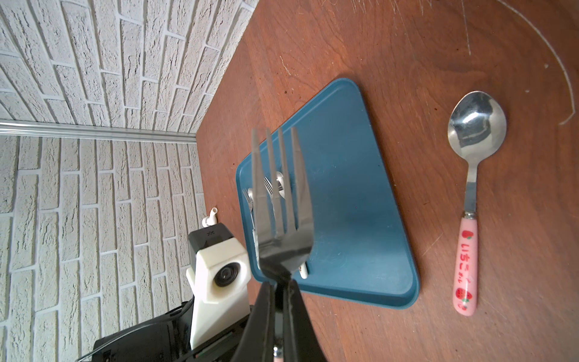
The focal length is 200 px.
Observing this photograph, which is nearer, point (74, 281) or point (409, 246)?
point (409, 246)

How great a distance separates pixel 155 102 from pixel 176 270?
1.977 feet

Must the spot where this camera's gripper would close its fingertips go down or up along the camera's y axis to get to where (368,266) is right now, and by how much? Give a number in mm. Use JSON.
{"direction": "down", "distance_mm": 53}

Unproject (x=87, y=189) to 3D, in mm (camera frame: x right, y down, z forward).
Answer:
(-689, 39, 723)

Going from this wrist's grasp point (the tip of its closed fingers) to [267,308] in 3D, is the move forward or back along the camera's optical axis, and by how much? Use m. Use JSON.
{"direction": "back", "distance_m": 0.025}

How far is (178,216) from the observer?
0.88 metres

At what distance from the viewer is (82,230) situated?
68.3 cm

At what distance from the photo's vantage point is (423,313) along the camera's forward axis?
0.21 m

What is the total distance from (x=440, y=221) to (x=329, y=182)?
0.14 metres

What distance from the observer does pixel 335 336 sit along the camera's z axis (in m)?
0.30

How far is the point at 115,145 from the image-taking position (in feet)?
2.68

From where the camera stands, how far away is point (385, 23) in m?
0.23

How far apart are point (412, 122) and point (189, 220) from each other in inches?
35.48

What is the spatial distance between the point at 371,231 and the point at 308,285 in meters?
0.15

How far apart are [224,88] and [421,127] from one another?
0.54 m

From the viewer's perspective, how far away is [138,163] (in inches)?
33.31

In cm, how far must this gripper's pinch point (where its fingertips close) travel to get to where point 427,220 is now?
18.3

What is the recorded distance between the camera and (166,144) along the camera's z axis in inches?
36.63

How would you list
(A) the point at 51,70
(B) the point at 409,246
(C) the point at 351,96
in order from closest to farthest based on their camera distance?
(B) the point at 409,246
(C) the point at 351,96
(A) the point at 51,70

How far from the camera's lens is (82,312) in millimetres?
628

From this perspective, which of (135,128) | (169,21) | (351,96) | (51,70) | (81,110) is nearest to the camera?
(351,96)

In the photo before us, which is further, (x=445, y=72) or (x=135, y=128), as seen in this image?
(x=135, y=128)

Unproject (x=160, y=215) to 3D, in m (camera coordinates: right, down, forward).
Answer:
(-0.495, 0.144, 0.839)

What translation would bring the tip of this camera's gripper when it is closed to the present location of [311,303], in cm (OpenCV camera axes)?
(5.3, 14.5, 24.4)

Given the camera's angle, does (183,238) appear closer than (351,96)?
No

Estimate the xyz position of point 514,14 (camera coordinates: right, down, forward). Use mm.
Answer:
(176, -114, 152)

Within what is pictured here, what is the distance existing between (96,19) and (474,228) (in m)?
0.73
